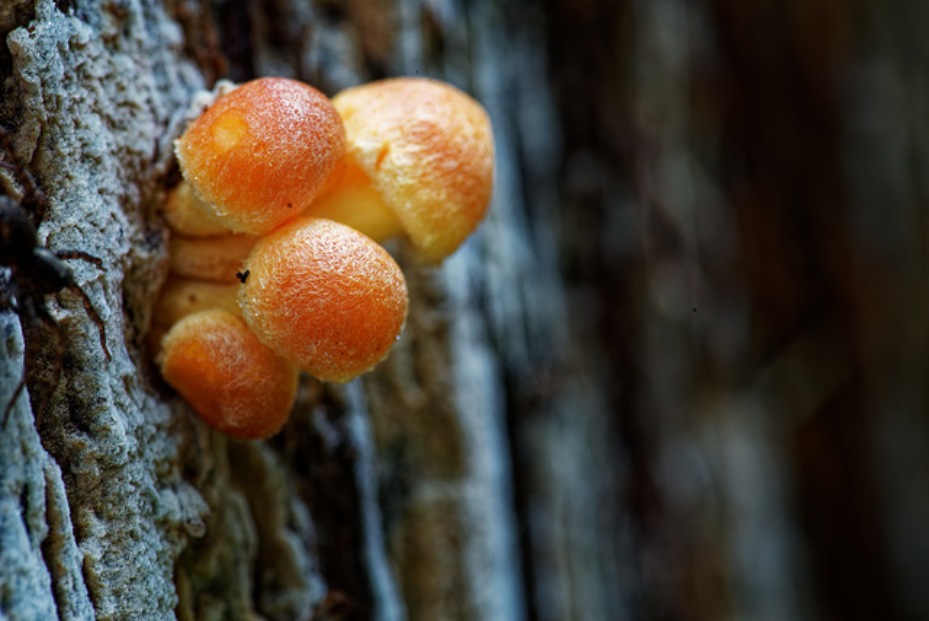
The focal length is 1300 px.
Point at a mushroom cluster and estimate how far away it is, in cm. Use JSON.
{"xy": [308, 235], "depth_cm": 11.4}
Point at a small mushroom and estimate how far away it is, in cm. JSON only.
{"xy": [412, 164], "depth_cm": 12.2}
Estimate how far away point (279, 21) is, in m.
0.156
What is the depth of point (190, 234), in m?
0.128
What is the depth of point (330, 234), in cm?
11.4
